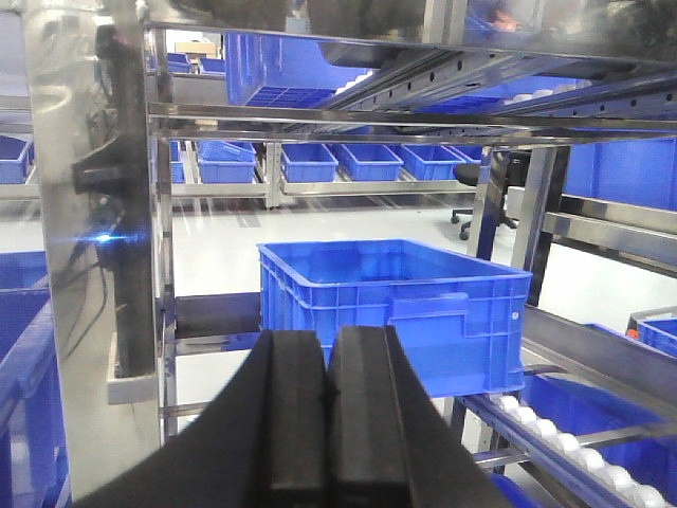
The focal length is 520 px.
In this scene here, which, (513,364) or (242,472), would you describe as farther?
(513,364)

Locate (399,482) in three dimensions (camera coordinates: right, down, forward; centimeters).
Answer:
(1.0, 3.5, 7.2)

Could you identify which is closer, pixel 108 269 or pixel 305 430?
pixel 305 430

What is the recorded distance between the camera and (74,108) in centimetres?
18.9

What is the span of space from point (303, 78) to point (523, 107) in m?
0.279

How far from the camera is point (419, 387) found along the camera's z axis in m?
0.099

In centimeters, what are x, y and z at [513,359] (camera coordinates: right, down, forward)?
(24.9, 17.8, 71.2)

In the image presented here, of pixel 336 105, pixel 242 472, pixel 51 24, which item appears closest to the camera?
pixel 242 472

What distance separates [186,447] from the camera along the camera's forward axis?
0.248ft

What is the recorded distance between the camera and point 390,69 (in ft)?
1.601

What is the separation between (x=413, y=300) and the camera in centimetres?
65.6

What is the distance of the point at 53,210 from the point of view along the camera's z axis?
196mm

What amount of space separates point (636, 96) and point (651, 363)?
0.451m

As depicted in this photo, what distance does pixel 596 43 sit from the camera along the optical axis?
269 mm

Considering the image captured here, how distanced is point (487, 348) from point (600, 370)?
276mm

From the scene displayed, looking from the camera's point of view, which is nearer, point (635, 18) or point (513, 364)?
point (635, 18)

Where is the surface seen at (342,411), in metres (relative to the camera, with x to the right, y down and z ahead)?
(0.002, 0.031, 0.088)

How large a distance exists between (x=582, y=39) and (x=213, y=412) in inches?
10.40

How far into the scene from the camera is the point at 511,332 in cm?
70.4

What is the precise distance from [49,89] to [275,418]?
0.160 m

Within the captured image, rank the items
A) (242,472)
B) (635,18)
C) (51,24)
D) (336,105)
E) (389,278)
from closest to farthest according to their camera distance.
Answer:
(242,472) → (51,24) → (635,18) → (336,105) → (389,278)

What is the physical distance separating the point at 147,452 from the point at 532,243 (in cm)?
101.1

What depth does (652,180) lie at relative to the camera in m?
1.002
